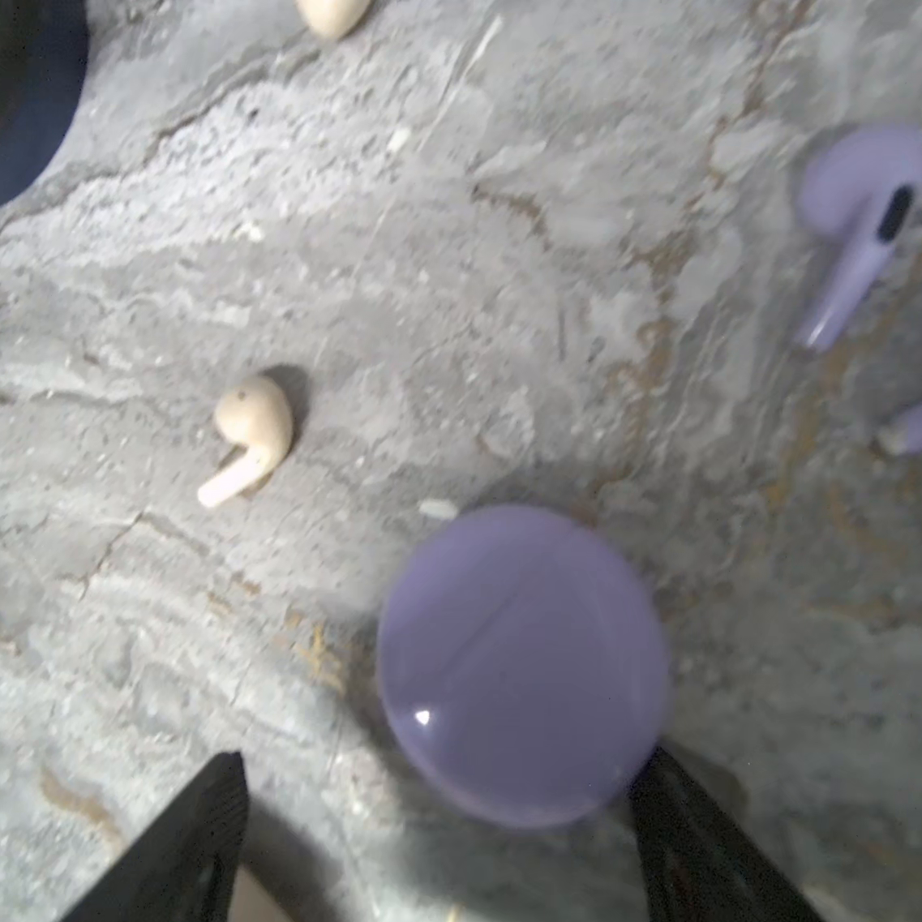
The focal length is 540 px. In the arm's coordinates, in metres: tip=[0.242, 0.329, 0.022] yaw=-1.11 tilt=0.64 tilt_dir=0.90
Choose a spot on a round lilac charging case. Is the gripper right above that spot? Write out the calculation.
Round lilac charging case: at (525, 664)
Going straight down, the gripper lands at: (446, 785)
Error right in the image ≈ 0.015 m
Error up in the image ≈ 0.022 m
Image right, in the arm's axes = (cos(yaw), sin(yaw)) = (cos(-1.11), sin(-1.11)) = (0.445, -0.896)
Image up, in the arm's axes = (-sin(yaw), cos(yaw)) = (0.896, 0.445)
Move = error right · image right + error up · image up = 0.015 · (0.445, -0.896) + 0.022 · (0.896, 0.445) = (0.026, -0.004) m
Target = tip + move = (0.242, 0.329) + (0.026, -0.004) = (0.268, 0.325) m
Distance to move = √(0.026² + (-0.004)²) = 0.026 m
Lined up (within 0.02 m)? 0.026 ≥ 0.02, so no
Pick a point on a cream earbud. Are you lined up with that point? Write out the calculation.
Cream earbud: at (248, 434)
Going straight down, the gripper lands at: (446, 785)
Error right in the image ≈ -0.044 m
Error up in the image ≈ 0.061 m
Image right, in the arm's axes = (cos(yaw), sin(yaw)) = (cos(-1.11), sin(-1.11)) = (0.445, -0.896)
Image up, in the arm's axes = (-sin(yaw), cos(yaw)) = (0.896, 0.445)
Move = error right · image right + error up · image up = -0.044 · (0.445, -0.896) + 0.061 · (0.896, 0.445) = (0.035, 0.067) m
Target = tip + move = (0.242, 0.329) + (0.035, 0.067) = (0.277, 0.396) m
Distance to move = √(0.035² + 0.067²) = 0.076 m
Lined up (within 0.02 m)? 0.076 ≥ 0.02, so no
